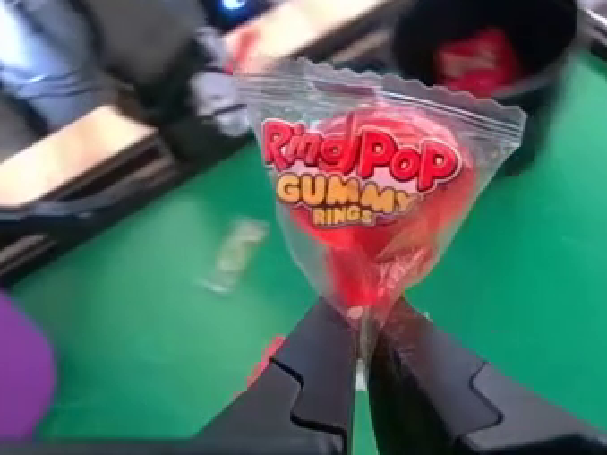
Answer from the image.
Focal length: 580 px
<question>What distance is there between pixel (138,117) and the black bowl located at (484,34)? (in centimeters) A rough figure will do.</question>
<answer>31 centimetres.</answer>
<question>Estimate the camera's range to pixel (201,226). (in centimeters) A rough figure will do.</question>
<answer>55 centimetres.</answer>
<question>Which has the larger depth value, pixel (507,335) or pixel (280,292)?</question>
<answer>Pixel (280,292).</answer>
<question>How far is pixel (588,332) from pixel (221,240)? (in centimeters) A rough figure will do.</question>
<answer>31 centimetres.</answer>
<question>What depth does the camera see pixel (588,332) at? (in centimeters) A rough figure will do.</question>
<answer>40 centimetres.</answer>
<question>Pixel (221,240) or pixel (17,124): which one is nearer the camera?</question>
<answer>Pixel (221,240).</answer>
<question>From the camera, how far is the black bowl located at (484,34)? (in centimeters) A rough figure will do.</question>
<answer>48 centimetres.</answer>
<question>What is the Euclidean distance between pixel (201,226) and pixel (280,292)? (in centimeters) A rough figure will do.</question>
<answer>11 centimetres.</answer>
